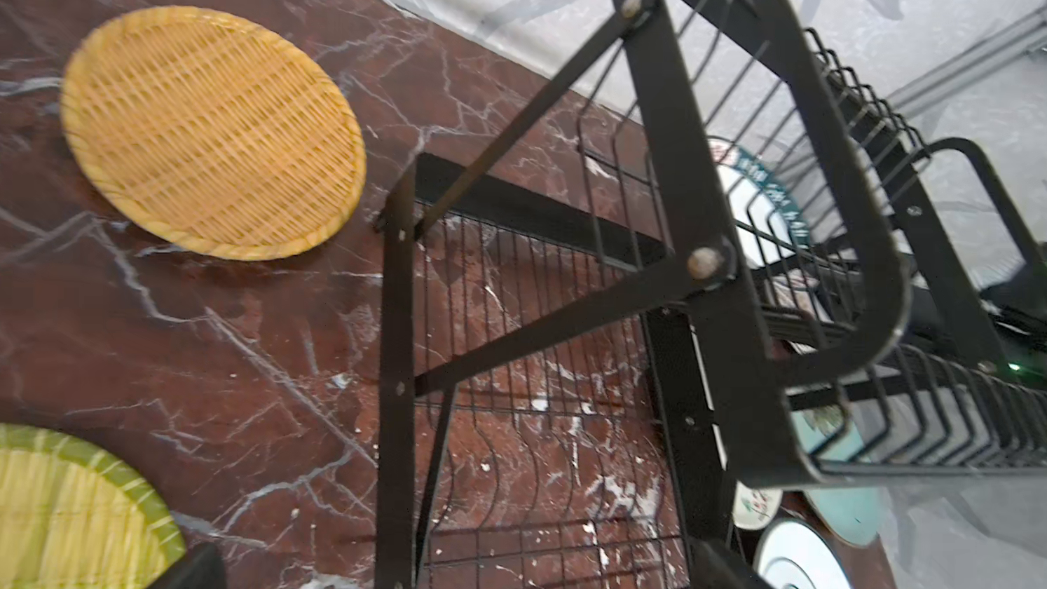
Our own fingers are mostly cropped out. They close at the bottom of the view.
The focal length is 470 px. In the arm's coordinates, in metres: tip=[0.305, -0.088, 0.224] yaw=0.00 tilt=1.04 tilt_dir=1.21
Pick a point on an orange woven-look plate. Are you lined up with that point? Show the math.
Orange woven-look plate: pixel (211, 126)
Where the gripper would land, going straight down: (258, 559)
Offset right in the picture ~ -0.077 m
Offset up in the picture ~ 0.246 m
Picture right, in the arm's axes = (cos(yaw), sin(yaw)) = (cos(0.00), sin(0.00)) = (1.000, 0.000)
Picture up, in the arm's axes = (-sin(yaw), cos(yaw)) = (0.000, 1.000)
Move = offset right * picture right + offset up * picture up = -0.077 * (1.000, 0.000) + 0.246 * (0.000, 1.000) = (-0.077, 0.246) m
New position = tip + move = (0.305, -0.088) + (-0.077, 0.246) = (0.228, 0.158) m
Length of the move = sqrt((-0.077)**2 + 0.246**2) = 0.258 m
Lined up (within 0.02 m)? 0.258 >= 0.02, so no
